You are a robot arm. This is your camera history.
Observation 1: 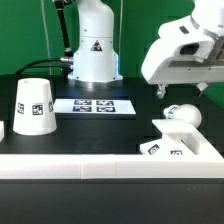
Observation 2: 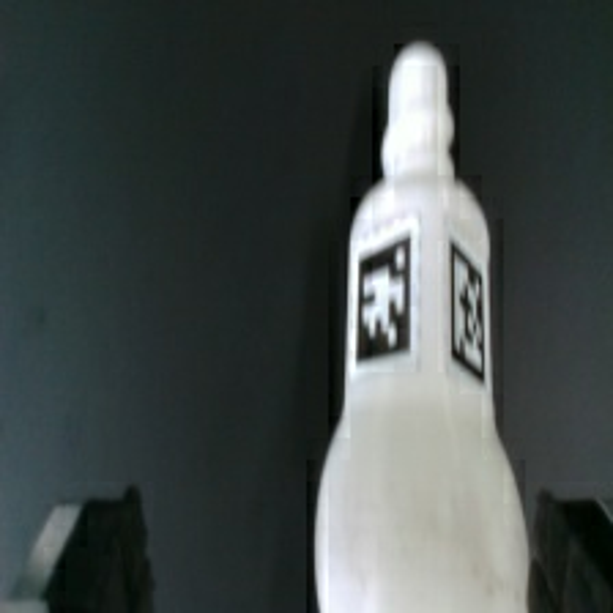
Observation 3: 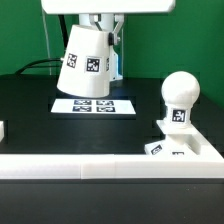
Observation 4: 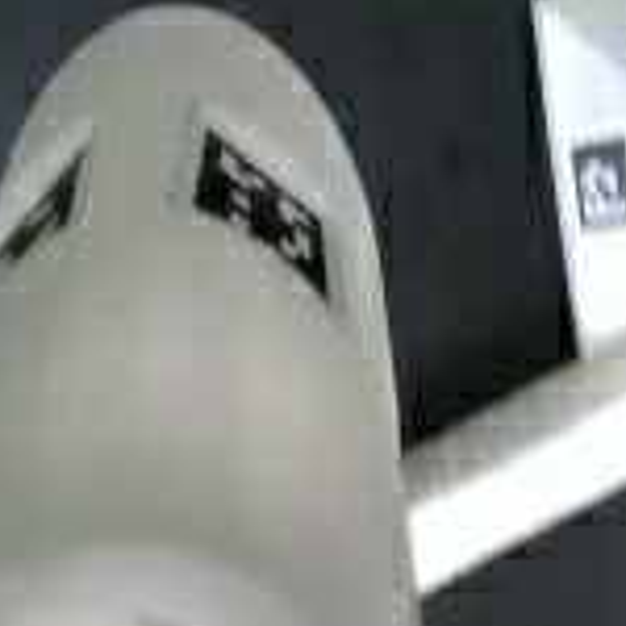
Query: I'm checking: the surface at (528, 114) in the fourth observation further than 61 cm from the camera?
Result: no
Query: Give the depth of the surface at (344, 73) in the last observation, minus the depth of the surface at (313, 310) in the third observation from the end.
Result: 8.6 cm
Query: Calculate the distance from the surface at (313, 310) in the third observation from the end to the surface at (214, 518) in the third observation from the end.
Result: roughly 5.6 cm
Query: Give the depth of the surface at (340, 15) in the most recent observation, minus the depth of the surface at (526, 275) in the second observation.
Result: 8.4 cm
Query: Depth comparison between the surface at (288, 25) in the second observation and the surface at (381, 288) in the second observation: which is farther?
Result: the surface at (288, 25) in the second observation
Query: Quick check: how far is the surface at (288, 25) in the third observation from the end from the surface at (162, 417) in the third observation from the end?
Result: roughly 10.0 cm
